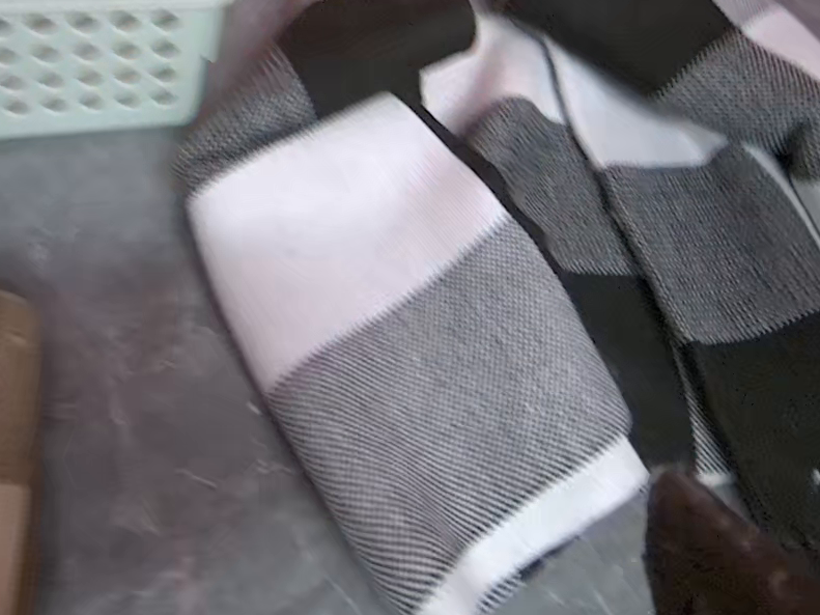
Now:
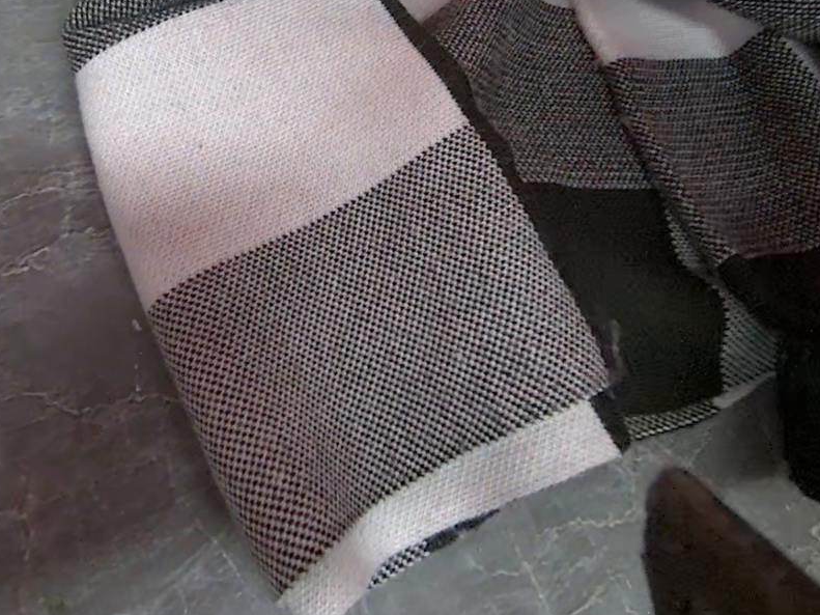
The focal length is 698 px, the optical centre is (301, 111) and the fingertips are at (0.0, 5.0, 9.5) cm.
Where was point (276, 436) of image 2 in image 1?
[388, 485]
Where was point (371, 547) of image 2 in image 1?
[477, 575]
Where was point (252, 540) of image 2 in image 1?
[376, 579]
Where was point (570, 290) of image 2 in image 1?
[599, 353]
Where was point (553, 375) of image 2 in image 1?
[605, 418]
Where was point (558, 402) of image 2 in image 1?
[613, 440]
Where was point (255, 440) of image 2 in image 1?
[372, 490]
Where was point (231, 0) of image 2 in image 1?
[308, 133]
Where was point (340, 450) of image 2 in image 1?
[440, 497]
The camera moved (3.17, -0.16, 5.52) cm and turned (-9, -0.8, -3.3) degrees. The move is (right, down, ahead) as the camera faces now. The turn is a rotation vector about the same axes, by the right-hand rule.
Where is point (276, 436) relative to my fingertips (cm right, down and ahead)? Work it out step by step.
Same point in image 1: (388, 485)
Lens distortion: small
Without the rotation = (388, 485) rotated by (9, 0.8, 3.3) degrees = (374, 359)
Disparity in x = 374 − 276 = 98 px
Pixels from centre = 374 − 301 = 73 px
Depth = (focal length × move right − pixels from centre × move ahead) / disparity = (698 × 3.17 − 73 × 5.52) / 98 = (2212.66 − 402.96) / 98 = 1809.7 / 98 = 18.5 cm
Right of the camera ≈ -0.7 cm
Down from the camera ≈ 8.1 cm
From the fingertips = (right, down, depth) − fingertips = (-0.7, 8.1, 18.5) − (0.0, 5.0, 9.5) = (-0.7, 3.1, 9.0) cm
Between the fingers? no
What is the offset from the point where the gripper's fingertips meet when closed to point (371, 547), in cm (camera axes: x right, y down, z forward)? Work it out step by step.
Same point in image 1: (477, 575)
Lens distortion: small
Without the rotation = (477, 575) rotated by (9, 0.8, 3.3) degrees = (450, 440)
Disparity in y = 440 − 547 = -107 px
Pixels from centre = 440 − 111 = 329 px
Depth = (focal length × move down − pixels from centre × move ahead) / disparity = (698 × (-0.16) − 329 × 5.52) / (-107) = (-111.68 − 1816.08) / (-107) = -1927.76 / (-107) = 18.0 cm
Right of the camera ≈ 1.8 cm
Down from the camera ≈ 10.5 cm
From the fingertips = (right, down, depth) − fingertips = (1.8, 10.5, 18.0) − (0.0, 5.0, 9.5) = (1.8, 5.5, 8.5) cm
Between the fingers? no
